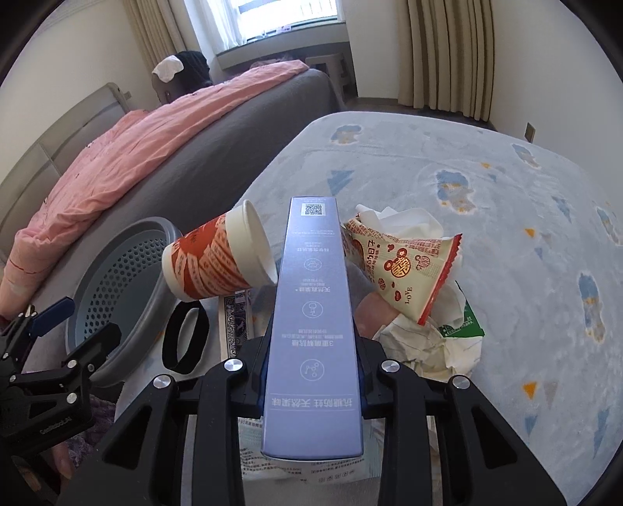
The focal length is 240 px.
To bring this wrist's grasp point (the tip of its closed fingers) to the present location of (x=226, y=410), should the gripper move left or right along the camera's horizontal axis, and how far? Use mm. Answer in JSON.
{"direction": "left", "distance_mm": 26}

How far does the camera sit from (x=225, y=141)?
50.9 centimetres

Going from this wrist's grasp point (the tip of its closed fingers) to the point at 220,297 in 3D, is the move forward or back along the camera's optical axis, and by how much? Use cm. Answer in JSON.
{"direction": "forward", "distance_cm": 6.6}

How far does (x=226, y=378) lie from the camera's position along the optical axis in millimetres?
69

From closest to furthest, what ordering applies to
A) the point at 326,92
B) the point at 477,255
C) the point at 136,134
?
the point at 477,255 → the point at 136,134 → the point at 326,92

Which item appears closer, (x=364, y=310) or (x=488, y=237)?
(x=364, y=310)

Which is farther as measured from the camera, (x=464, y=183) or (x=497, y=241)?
(x=464, y=183)

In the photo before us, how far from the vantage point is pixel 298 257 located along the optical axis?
0.385 ft

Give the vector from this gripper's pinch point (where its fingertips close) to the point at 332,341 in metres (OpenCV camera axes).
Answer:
(0.006, -0.006, -0.044)

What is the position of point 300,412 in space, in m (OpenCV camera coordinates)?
(-0.004, 0.049, 0.066)

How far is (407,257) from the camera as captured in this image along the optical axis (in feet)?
0.390

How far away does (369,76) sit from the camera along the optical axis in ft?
4.623

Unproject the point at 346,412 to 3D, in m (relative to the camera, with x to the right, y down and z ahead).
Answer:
(0.011, 0.049, 0.066)

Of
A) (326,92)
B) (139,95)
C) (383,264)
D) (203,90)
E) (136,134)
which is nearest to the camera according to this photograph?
(383,264)

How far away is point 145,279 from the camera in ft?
1.237

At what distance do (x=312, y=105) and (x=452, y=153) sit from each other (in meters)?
0.709

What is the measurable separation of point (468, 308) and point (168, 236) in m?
0.317

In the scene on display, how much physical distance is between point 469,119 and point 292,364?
1.946 metres

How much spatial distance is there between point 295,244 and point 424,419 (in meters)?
0.099

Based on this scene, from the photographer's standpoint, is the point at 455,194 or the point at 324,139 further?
the point at 324,139

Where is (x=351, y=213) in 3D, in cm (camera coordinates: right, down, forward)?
(4.2, -5.0, 24.8)

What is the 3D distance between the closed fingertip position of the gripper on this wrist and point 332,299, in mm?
36

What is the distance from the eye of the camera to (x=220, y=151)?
0.500 metres

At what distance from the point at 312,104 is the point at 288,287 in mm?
933

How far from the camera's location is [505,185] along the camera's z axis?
23.4cm

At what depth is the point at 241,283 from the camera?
0.151 m

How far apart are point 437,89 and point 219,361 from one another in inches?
74.84
